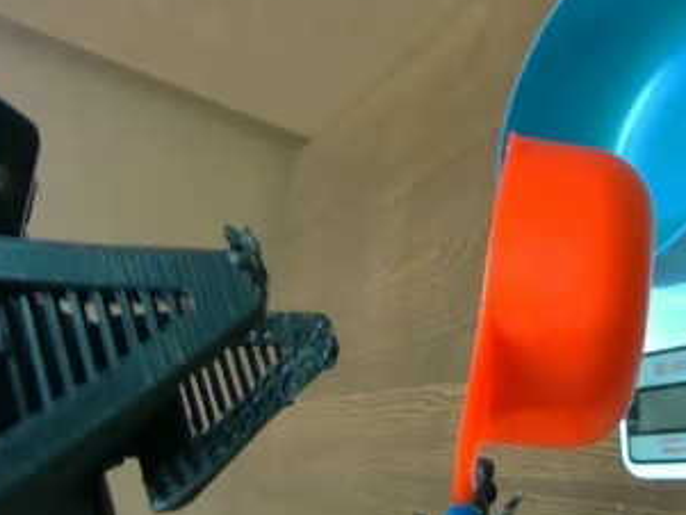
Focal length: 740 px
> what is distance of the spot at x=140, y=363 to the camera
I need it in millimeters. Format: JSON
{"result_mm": 165}
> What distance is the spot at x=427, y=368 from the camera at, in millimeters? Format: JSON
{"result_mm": 603}
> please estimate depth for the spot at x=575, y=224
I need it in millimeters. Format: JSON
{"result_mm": 115}
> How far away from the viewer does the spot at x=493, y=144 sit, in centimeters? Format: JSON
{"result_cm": 59.7}
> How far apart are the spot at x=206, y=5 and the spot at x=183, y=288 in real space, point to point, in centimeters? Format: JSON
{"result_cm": 70.4}
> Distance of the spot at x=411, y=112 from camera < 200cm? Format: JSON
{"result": true}
